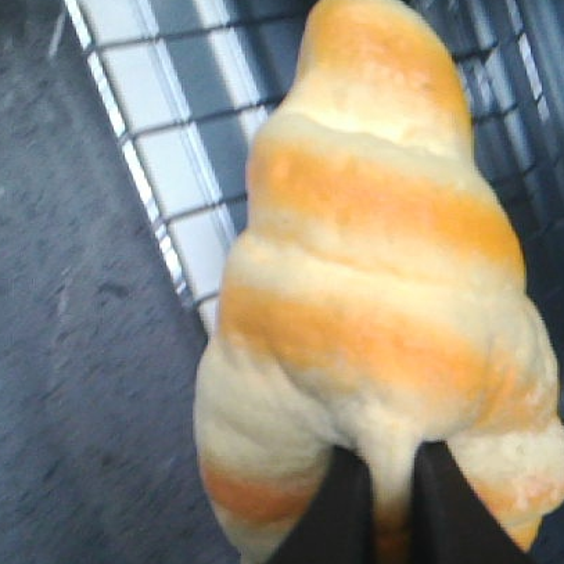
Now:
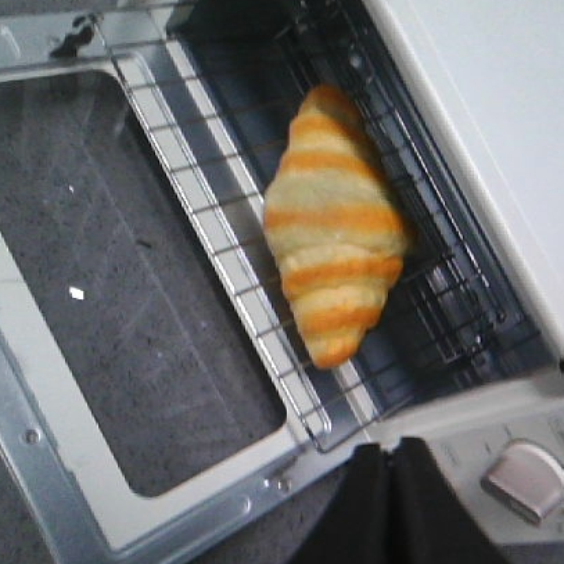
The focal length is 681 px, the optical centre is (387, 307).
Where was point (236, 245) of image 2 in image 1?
hidden
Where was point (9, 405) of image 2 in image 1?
out of view
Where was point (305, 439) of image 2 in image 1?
out of view
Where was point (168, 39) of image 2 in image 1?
out of view
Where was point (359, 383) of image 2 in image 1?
hidden
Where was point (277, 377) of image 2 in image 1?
hidden
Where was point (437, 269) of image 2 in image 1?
hidden
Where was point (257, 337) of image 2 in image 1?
hidden
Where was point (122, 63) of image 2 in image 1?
out of view
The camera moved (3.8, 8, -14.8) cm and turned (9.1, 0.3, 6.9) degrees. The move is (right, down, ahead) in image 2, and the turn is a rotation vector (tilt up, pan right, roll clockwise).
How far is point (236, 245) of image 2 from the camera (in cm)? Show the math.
In image 1: hidden, so can't triangulate
Depth by eye: about 37.6 cm
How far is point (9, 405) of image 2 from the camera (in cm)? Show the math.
In image 1: out of view, so can't triangulate
Depth by eye: about 29.1 cm
